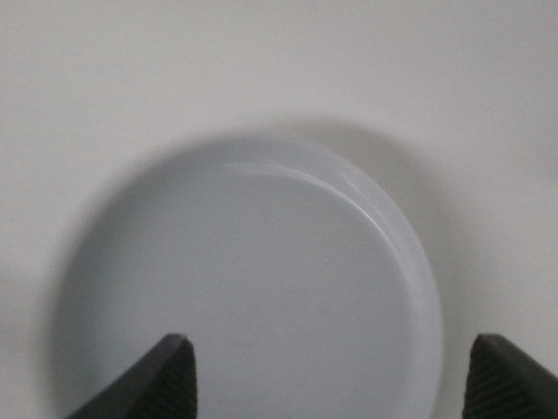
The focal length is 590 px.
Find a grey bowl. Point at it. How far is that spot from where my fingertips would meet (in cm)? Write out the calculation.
Where the fingertips would meet: pixel (327, 380), depth: about 11.9 cm
Grey bowl: pixel (247, 296), depth: about 26.4 cm
Ahead = object depth - fingertip depth = 26.4 - 11.9 = 14.5 cm
Right of the fingertips: about -2.7 cm
Down from the fingertips: about 0.2 cm
Distance = sqrt(ahead^2 + right^2 + down^2) = sqrt(14.5^2 + (-2.7)^2 + 0.2^2) = 14.8 cm
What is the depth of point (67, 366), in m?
0.274
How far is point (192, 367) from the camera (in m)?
0.115
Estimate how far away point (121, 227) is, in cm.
29.6
